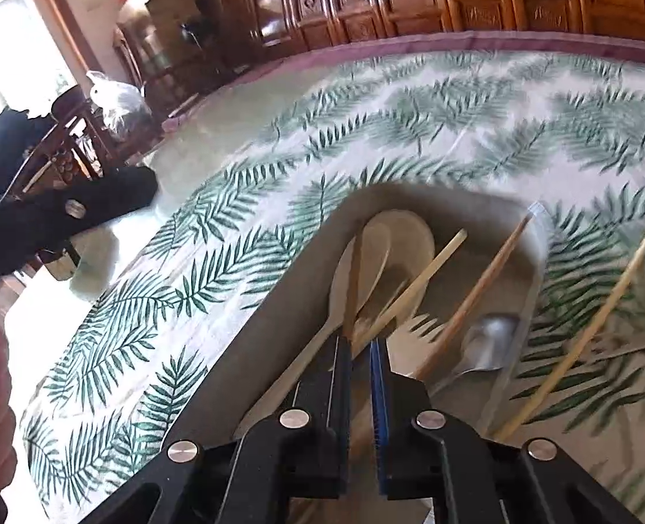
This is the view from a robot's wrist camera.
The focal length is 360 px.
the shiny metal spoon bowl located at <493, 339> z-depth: 16.8cm
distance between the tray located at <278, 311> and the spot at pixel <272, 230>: 14.2cm
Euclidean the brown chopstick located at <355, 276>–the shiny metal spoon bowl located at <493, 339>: 8.7cm
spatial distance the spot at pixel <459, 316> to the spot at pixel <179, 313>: 23.4cm
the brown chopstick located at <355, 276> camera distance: 21.1cm
